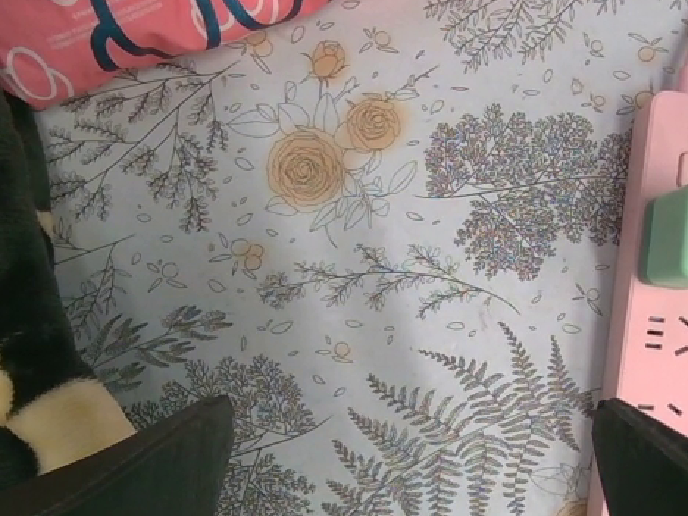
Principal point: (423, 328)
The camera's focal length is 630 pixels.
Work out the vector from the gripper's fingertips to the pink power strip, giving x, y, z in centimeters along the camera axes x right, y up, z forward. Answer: 11.5, 1.3, 15.1
